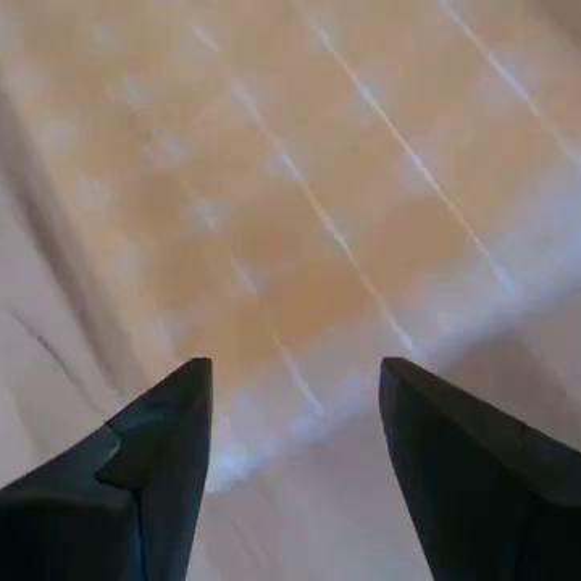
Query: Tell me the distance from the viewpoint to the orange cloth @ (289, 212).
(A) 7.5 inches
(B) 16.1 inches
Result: A
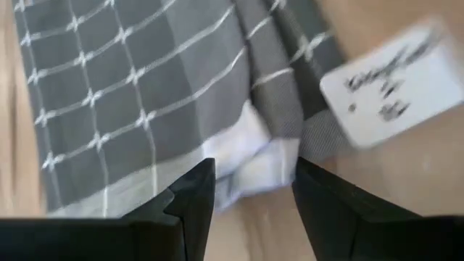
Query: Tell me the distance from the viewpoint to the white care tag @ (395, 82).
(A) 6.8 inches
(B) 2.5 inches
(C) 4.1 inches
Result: C
